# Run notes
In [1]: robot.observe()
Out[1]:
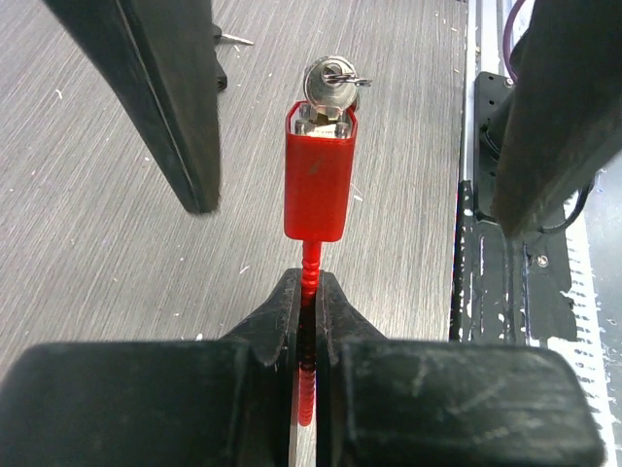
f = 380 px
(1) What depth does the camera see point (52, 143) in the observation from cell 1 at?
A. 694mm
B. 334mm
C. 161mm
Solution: B. 334mm
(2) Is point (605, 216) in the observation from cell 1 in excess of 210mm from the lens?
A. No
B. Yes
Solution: B. Yes
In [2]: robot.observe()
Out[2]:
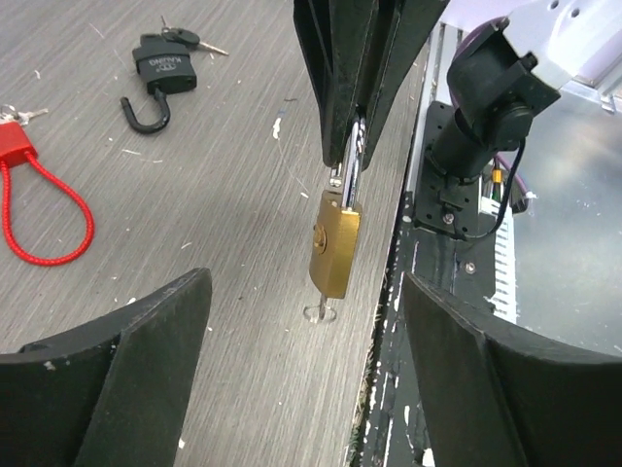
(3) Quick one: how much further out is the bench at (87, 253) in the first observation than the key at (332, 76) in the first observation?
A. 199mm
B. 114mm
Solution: A. 199mm
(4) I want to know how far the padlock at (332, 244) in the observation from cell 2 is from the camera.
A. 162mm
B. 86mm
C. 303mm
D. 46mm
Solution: A. 162mm
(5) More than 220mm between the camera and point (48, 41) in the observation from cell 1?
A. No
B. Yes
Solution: B. Yes
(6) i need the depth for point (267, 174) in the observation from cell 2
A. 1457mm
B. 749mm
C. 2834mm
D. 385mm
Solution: D. 385mm
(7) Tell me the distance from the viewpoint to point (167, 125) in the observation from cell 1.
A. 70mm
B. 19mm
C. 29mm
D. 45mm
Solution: A. 70mm
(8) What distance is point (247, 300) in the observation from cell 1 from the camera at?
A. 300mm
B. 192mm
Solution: A. 300mm
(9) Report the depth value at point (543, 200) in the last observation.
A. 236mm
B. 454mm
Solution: B. 454mm
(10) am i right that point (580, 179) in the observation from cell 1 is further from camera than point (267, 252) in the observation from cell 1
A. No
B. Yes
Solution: A. No
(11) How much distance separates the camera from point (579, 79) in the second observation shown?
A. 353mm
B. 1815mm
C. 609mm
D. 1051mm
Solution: C. 609mm
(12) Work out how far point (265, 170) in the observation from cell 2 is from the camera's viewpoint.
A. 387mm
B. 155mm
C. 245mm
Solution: A. 387mm
